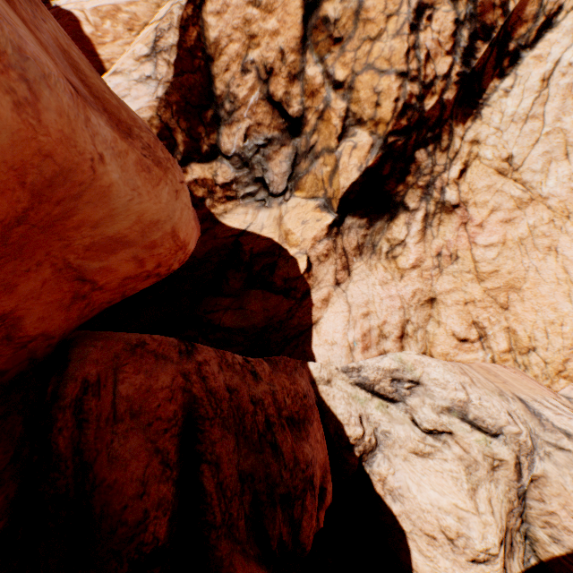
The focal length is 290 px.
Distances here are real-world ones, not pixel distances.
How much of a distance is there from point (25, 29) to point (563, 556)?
584 inches

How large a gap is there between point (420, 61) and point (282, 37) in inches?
237

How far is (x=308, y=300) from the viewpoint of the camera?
11.6 m

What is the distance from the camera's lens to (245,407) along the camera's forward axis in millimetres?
6656

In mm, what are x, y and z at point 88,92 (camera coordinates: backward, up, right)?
(-4051, 2741, -2804)

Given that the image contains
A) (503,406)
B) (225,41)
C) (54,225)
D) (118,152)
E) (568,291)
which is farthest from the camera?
(225,41)

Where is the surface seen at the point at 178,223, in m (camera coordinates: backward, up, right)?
(-6.38, 1.40, -2.40)

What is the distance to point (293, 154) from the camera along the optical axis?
14.3 meters

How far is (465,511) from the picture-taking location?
775 centimetres

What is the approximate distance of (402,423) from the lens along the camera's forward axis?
373 inches

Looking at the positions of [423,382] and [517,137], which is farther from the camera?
[517,137]

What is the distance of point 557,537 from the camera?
25.8 ft

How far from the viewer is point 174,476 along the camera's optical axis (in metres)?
4.91

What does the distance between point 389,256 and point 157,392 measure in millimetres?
11553

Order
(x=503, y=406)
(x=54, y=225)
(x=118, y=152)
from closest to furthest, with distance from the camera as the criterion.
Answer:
(x=54, y=225) → (x=118, y=152) → (x=503, y=406)

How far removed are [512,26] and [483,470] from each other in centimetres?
1712

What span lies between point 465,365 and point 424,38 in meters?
12.3

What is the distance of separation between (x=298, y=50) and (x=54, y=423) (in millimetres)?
15373

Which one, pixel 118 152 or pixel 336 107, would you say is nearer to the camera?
pixel 118 152

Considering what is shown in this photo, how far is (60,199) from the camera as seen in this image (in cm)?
344

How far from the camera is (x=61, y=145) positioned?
2.94 metres

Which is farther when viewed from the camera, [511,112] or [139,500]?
[511,112]

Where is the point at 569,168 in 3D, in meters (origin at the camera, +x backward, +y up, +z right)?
(-12.84, 5.27, 12.70)
